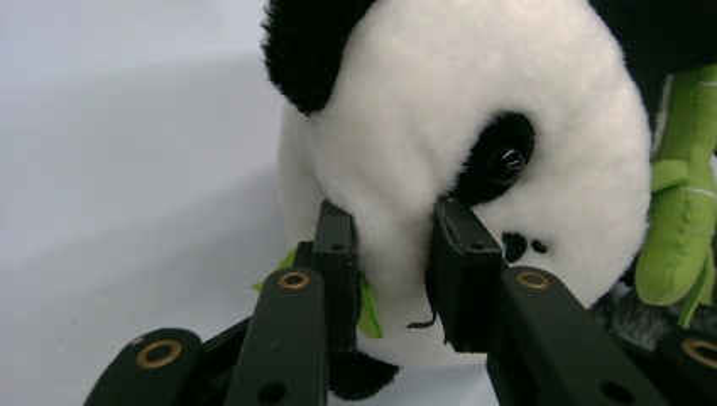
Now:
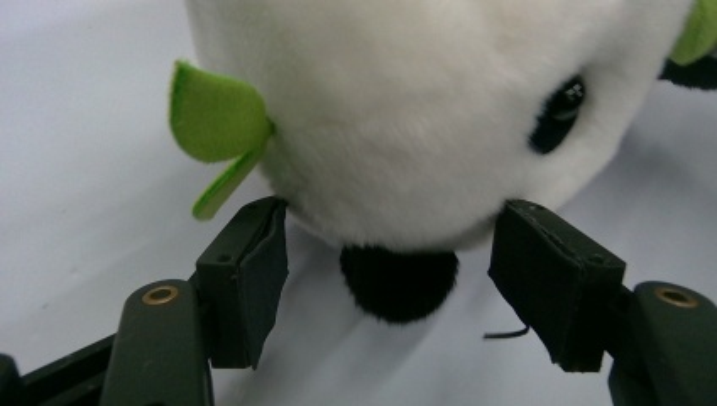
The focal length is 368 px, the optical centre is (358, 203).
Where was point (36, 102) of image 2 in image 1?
[103, 125]
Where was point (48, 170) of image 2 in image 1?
[102, 191]
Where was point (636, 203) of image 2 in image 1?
hidden
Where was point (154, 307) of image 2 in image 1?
on the gripper
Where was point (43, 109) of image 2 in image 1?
[108, 133]
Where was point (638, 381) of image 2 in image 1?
on the gripper
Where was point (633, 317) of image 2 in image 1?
on the gripper
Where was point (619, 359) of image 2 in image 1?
on the gripper
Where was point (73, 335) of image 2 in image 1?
[96, 348]
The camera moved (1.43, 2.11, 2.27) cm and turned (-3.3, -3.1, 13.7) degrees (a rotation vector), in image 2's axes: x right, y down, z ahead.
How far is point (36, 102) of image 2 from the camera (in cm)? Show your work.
Match in image 1: (103, 125)
Lens distortion: small
With the camera's turn undone = (103, 125) rotated by (3.3, 3.1, -13.7) degrees = (116, 165)
Disparity in x = 116 − 36 = 80 px
Pixels from centre = 116 − 358 = -242 px
Depth = (focal length × move right − pixels from centre × move ahead) / disparity = (368 × 1.43 − (-242) × 2.27) / 80 = (526.24 − (-549.34)) / 80 = 1075.58 / 80 = 13.4 cm
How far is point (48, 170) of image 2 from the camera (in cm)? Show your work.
Match in image 1: (102, 191)
Lens distortion: small
With the camera's turn undone = (102, 191) rotated by (3.3, 3.1, -13.7) degrees = (132, 227)
Disparity in x = 132 − 48 = 84 px
Pixels from centre = 132 − 358 = -226 px
Depth = (focal length × move right − pixels from centre × move ahead) / disparity = (368 × 1.43 − (-226) × 2.27) / 84 = (526.24 − (-513.02)) / 84 = 1039.26 / 84 = 12.4 cm
